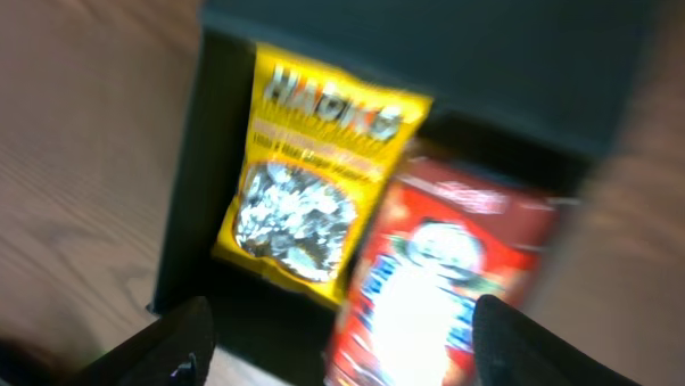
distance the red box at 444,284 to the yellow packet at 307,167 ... 10.9cm
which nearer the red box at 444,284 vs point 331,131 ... The red box at 444,284
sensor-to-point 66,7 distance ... 29.3cm
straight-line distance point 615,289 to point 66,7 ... 45.4cm
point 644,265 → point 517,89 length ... 15.8cm
